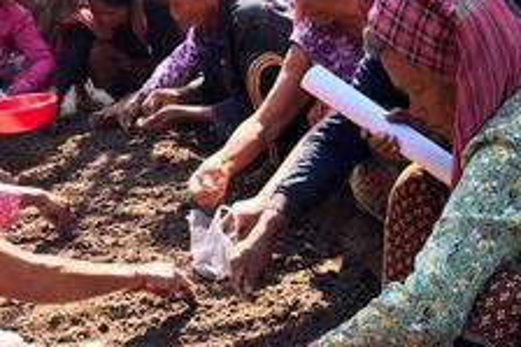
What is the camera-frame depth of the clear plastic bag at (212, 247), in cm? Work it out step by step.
Edge pixels: (206, 211), (212, 280)
Physical size parallel to the image plane ≈ 18.9 cm
Size in the image = √((212 - 206)² + (280 - 211)²) = 69 px
Focal length ≈ 1000 px
Depth = focal length × physical size / size in the image = 1000 × 18.9 / 69 = 273.9 cm
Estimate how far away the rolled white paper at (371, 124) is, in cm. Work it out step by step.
Edge pixels: (305, 73), (453, 172)
Physical size parallel to the image plane ≈ 41.5 cm
Size in the image = √((453 - 305)² + (172 - 73)²) = 178 px
Depth = focal length × physical size / size in the image = 1000 × 41.5 / 178 = 233.1 cm
